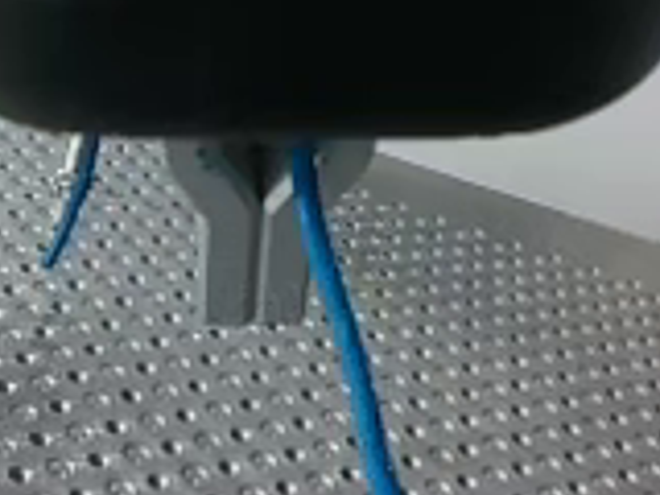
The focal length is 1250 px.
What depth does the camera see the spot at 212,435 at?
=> 43.9 cm
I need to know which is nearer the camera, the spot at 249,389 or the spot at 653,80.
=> The spot at 249,389
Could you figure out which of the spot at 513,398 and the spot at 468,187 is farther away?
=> The spot at 468,187
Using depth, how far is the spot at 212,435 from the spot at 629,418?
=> 19.5 cm
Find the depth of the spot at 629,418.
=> 54.6 cm
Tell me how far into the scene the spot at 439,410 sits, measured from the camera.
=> 50.0 cm
